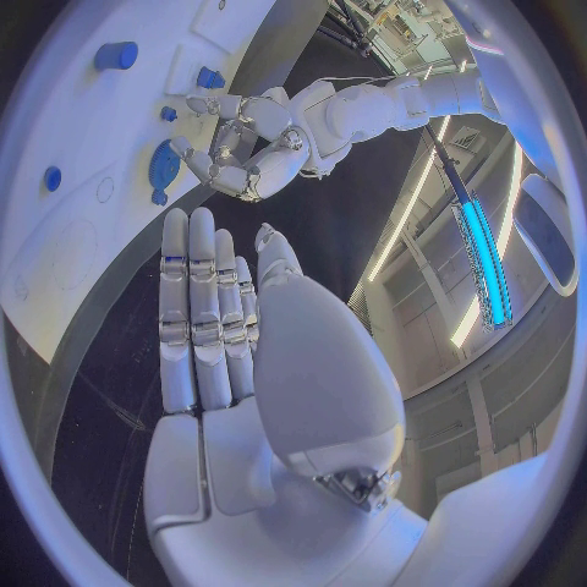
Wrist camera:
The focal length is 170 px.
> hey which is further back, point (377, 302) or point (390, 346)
Point (377, 302) is further away.
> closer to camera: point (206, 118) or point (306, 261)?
point (206, 118)
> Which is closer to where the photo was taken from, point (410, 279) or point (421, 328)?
Point (421, 328) sits closer.
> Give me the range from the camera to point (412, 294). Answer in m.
That's 2.26 m.
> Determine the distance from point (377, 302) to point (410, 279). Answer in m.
My estimate is 0.92 m.
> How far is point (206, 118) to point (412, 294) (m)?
About 3.02 m.
